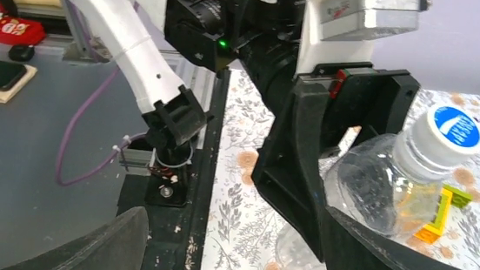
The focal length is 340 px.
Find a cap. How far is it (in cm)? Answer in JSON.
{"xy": [443, 138], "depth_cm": 15.4}
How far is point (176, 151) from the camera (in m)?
0.560
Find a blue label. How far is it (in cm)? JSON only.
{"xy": [459, 129], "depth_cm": 15.7}
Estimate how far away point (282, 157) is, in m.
0.246
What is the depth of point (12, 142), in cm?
62.2
